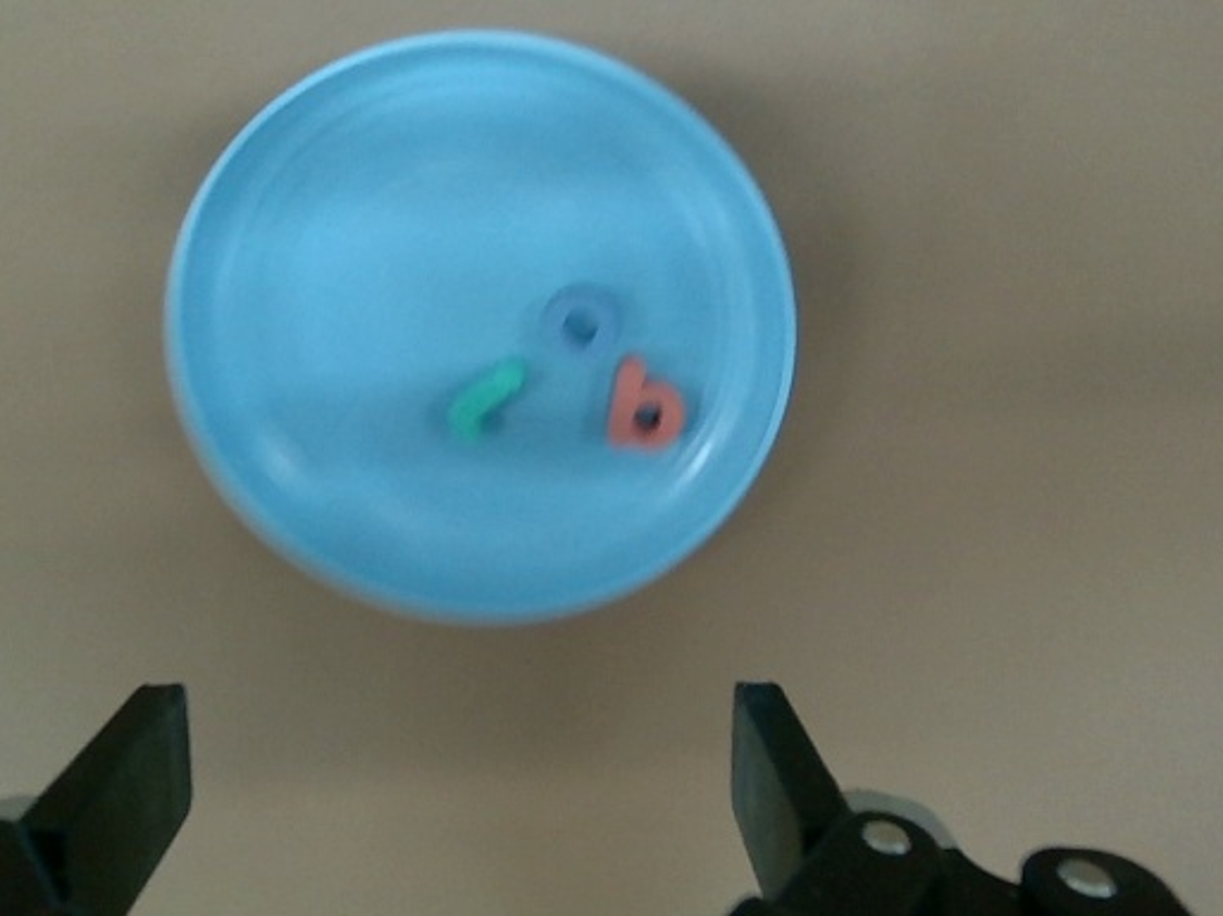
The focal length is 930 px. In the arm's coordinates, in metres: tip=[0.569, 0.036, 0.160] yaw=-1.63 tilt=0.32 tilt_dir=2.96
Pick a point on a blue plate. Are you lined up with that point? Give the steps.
Blue plate: pixel (480, 306)
Where the gripper would land: (508, 352)
Offset right in the picture ≈ -0.008 m
Offset up in the picture ≈ 0.017 m
Picture right, in the arm's axes = (cos(yaw), sin(yaw)) = (cos(-1.63), sin(-1.63)) = (-0.059, -0.998)
Picture up, in the arm's axes = (-sin(yaw), cos(yaw)) = (0.998, -0.059)
Move = offset right × picture right + offset up × picture up = -0.008 × (-0.059, -0.998) + 0.017 × (0.998, -0.059) = (0.017, 0.007) m
Goal = tip + move = (0.569, 0.036) + (0.017, 0.007) = (0.586, 0.043) m
Length of the move = √(0.017² + 0.007²) = 0.018 m
Lined up (within 0.02 m)? 0.018 < 0.02, so yes
